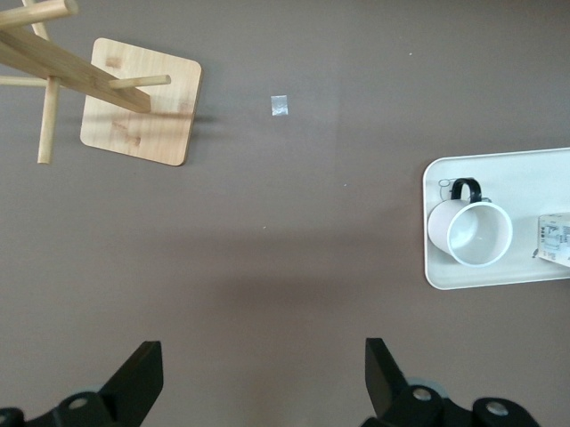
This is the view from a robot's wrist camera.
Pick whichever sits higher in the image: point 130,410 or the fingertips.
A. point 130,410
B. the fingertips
B.
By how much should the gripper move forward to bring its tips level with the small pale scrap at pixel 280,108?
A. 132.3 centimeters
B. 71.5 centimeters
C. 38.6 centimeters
C.
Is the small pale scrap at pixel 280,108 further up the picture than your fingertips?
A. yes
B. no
A.
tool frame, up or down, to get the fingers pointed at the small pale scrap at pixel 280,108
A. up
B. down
A.
